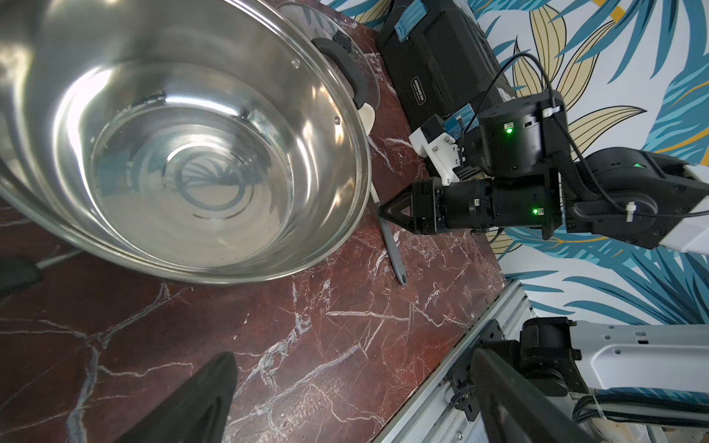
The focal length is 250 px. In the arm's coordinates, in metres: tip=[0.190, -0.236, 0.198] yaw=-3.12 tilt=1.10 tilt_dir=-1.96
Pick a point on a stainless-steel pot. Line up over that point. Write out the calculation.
Stainless-steel pot: at (183, 133)
Going straight down, the gripper lands at: (226, 362)
Error right in the image ≈ -0.092 m
Error up in the image ≈ 0.204 m
Image right, in the arm's axes = (cos(yaw), sin(yaw)) = (cos(-3.12), sin(-3.12)) = (-1.000, -0.022)
Image up, in the arm's axes = (-sin(yaw), cos(yaw)) = (0.022, -1.000)
Move = error right × image right + error up × image up = -0.092 × (-1.000, -0.022) + 0.204 × (0.022, -1.000) = (0.096, -0.202) m
Target = tip + move = (0.190, -0.236) + (0.096, -0.202) = (0.286, -0.438) m
Distance to move = √(0.096² + (-0.202)²) = 0.224 m
Lined up before the move (within 0.02 m)? 0.224 ≥ 0.02, so no
